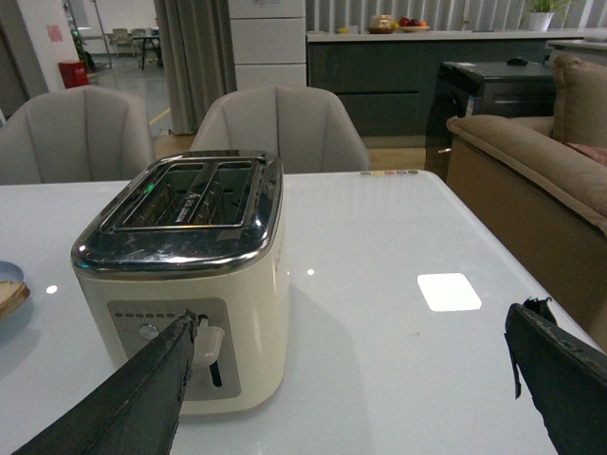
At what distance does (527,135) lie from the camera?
128.4 cm

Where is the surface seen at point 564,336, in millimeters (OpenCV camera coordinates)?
(57, 23, 83)

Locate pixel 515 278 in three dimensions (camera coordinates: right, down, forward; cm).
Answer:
(30.3, 6.6, 53.8)

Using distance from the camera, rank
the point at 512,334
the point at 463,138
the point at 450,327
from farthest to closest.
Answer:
the point at 463,138 > the point at 450,327 > the point at 512,334

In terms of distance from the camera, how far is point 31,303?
50.1 cm

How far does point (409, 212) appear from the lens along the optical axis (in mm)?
713

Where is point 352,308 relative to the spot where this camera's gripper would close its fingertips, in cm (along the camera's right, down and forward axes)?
(5.4, 7.7, 39.0)

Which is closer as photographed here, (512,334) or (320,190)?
(512,334)

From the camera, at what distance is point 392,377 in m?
0.397

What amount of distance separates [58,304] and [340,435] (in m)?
0.404

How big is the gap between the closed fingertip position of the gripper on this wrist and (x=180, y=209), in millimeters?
252

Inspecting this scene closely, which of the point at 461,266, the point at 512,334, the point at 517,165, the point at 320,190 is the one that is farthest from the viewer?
the point at 517,165

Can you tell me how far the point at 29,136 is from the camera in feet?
3.376

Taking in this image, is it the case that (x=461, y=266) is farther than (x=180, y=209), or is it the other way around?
(x=461, y=266)

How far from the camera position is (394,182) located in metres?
0.832

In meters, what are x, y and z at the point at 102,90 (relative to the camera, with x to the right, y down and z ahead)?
(-0.565, -0.397, 1.047)

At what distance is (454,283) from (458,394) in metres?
0.187

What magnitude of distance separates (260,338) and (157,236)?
112 millimetres

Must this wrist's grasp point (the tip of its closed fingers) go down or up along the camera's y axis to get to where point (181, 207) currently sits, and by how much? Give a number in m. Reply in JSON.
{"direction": "up", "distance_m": 0.044}

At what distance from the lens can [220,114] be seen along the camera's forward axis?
1.014m

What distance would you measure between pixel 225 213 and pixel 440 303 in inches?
11.82

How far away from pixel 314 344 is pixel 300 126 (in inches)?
29.11

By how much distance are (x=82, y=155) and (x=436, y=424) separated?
42.62 inches

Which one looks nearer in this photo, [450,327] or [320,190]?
[450,327]

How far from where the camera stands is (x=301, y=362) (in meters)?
0.415

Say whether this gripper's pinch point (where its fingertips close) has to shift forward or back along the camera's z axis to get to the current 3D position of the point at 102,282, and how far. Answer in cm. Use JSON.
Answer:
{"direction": "forward", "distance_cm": 15.4}

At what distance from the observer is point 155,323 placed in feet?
0.889
